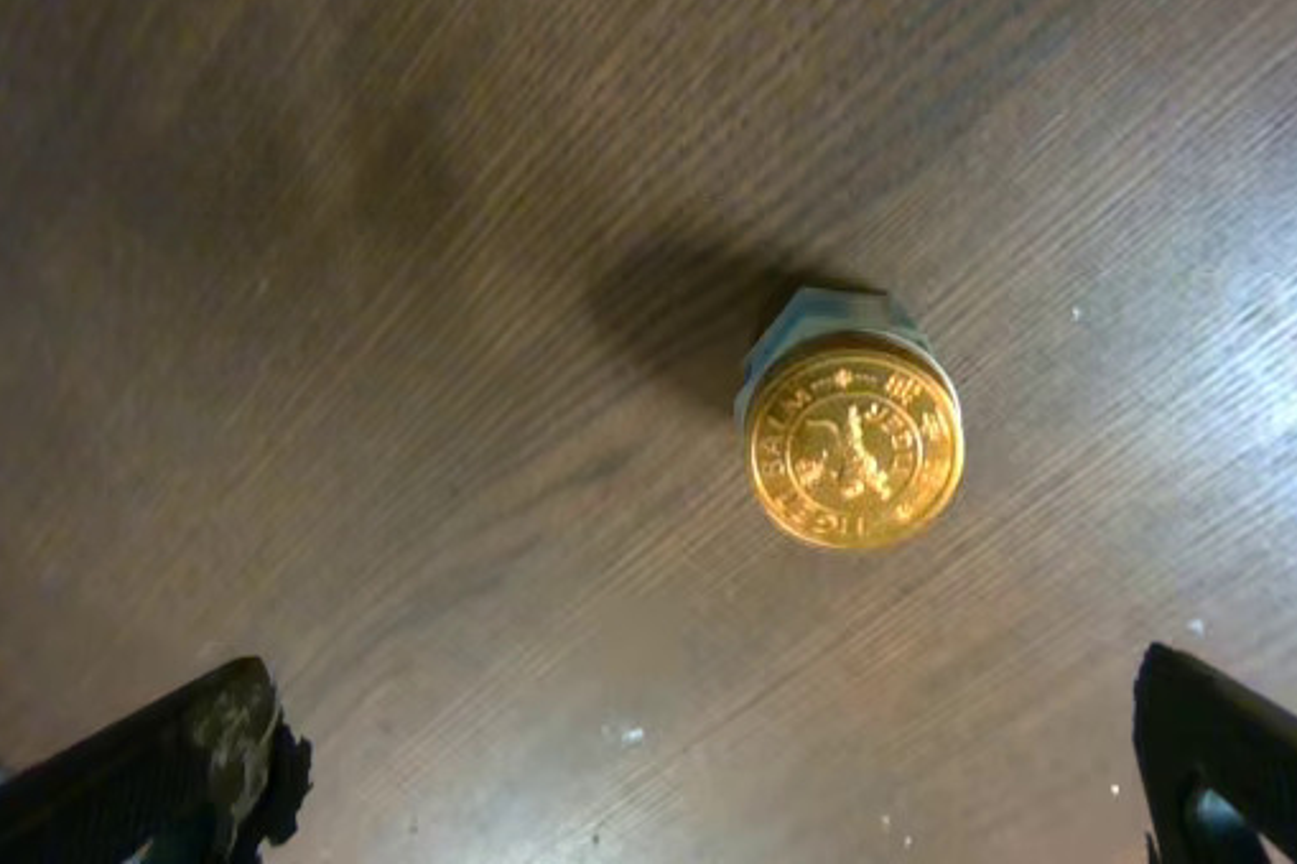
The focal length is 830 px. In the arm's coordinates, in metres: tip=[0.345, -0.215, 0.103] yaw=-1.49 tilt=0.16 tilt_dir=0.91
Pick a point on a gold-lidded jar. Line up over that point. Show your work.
Gold-lidded jar: pixel (844, 406)
Going straight down, the gripper lands at: (732, 402)
Offset right in the picture ≈ 0.022 m
Offset up in the picture ≈ 0.018 m
Picture right, in the arm's axes = (cos(yaw), sin(yaw)) = (cos(-1.49), sin(-1.49)) = (0.081, -0.997)
Picture up, in the arm's axes = (-sin(yaw), cos(yaw)) = (0.997, 0.081)
Move = offset right · picture right + offset up · picture up = 0.022 · (0.081, -0.997) + 0.018 · (0.997, 0.081) = (0.020, -0.020) m
New position = tip + move = (0.345, -0.215) + (0.020, -0.020) = (0.365, -0.235) m
Length of the move = √(0.020² + (-0.020)²) = 0.028 m
Lined up before the move (within 0.02 m)? 0.028 ≥ 0.02, so no
